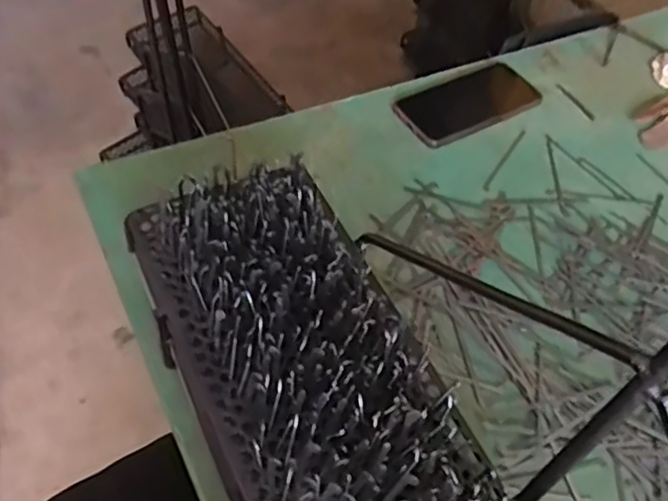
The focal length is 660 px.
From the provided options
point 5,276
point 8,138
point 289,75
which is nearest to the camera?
point 5,276

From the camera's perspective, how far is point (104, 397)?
114.6cm

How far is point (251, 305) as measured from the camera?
0.403 meters

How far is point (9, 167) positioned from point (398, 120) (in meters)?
1.077

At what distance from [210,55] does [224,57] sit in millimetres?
28

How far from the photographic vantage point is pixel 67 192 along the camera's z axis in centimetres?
145.5

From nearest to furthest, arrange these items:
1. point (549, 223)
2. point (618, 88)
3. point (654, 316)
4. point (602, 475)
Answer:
point (602, 475), point (654, 316), point (549, 223), point (618, 88)

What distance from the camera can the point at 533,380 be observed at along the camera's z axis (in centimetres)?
52.9

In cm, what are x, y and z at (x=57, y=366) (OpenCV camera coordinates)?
(-50.5, 21.2, 120.0)

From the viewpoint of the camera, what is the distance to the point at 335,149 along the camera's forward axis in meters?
0.683

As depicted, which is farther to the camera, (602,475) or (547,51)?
(547,51)

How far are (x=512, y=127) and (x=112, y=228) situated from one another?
43.1 centimetres

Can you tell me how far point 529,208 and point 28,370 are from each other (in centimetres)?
96.0

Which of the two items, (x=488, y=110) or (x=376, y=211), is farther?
(x=488, y=110)

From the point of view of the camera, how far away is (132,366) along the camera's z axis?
117.5cm

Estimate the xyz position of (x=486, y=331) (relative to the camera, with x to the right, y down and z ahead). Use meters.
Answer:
(0.128, 0.068, 0.550)

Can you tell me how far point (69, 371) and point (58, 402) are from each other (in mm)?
67

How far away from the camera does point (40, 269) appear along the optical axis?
4.674 ft

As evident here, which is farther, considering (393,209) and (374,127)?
(374,127)

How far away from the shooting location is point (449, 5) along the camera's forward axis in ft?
5.477

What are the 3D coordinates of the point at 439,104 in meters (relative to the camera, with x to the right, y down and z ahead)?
(0.117, -0.162, 0.725)

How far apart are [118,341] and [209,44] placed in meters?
0.593

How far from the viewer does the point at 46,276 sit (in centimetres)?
142.5
